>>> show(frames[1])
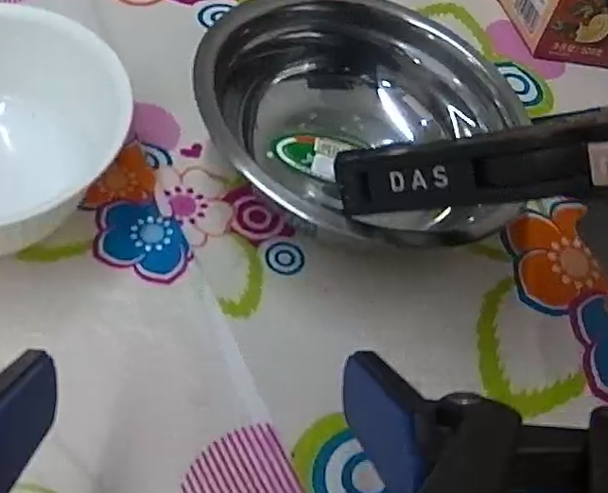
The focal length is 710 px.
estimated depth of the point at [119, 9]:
344 mm.
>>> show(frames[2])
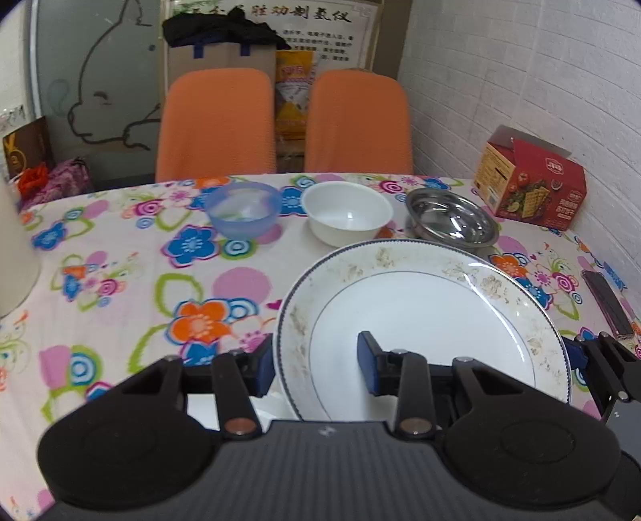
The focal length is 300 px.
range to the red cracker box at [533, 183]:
451 mm.
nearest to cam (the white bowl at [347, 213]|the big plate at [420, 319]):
The big plate.
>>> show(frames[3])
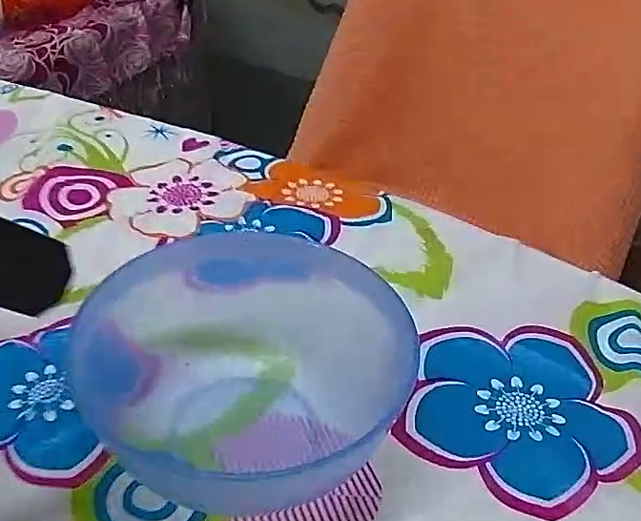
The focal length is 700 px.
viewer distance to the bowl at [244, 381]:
243 mm.
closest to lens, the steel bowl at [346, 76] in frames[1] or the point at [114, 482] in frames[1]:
The point at [114, 482] in frames[1].
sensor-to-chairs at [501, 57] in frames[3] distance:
683 mm.
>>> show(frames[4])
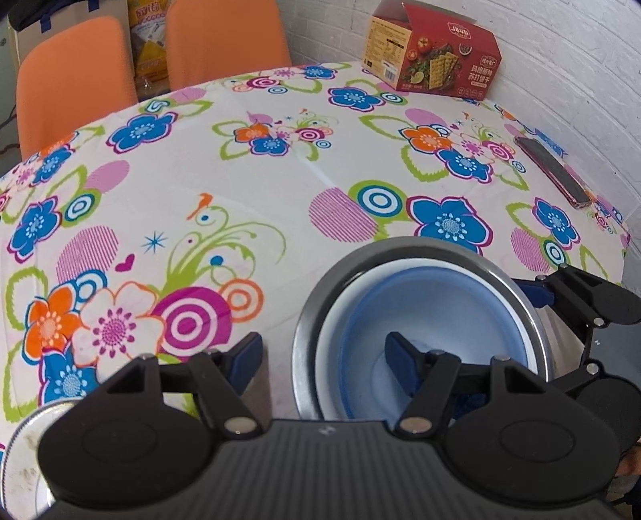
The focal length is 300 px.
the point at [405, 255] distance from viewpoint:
147 mm.
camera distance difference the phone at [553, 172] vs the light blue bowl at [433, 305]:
195 mm.
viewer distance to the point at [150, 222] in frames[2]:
372 mm.
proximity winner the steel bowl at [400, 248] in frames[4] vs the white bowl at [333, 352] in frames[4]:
The white bowl.
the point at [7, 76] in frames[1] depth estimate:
268 mm.
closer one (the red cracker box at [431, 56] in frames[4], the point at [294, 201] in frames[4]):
The point at [294, 201] in frames[4].
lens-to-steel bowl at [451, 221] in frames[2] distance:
427 mm.
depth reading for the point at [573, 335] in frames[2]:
308 mm.
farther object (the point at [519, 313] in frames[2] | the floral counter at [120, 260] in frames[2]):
The floral counter at [120, 260] in frames[2].
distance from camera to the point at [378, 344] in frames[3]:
216 mm.
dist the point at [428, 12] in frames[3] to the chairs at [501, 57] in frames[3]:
94 mm.
